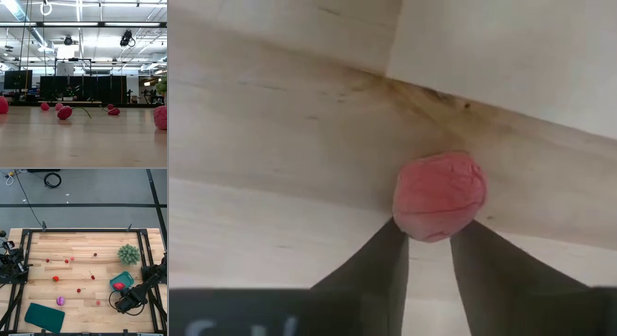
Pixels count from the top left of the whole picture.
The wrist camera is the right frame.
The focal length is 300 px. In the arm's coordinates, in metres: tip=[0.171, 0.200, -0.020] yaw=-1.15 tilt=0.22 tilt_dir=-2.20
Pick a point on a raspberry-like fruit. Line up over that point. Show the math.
Raspberry-like fruit: at (439, 197)
Spot straight below the gripper: (433, 220)
Gap right in the image ≈ -0.003 m
Gap up in the image ≈ 0.027 m
Image right, in the arm's axes = (cos(yaw), sin(yaw)) = (cos(-1.15), sin(-1.15)) = (0.408, -0.913)
Image up, in the arm's axes = (-sin(yaw), cos(yaw)) = (0.913, 0.408)
Move = gap right × image right + gap up × image up = -0.003 × (0.408, -0.913) + 0.027 × (0.913, 0.408) = (0.023, 0.014) m
New position = tip + move = (0.171, 0.200) + (0.023, 0.014) = (0.194, 0.214) m
Distance to move = √(0.023² + 0.014²) = 0.027 m
Lined up before moving (within 0.02 m)? 0.027 ≥ 0.02, so no
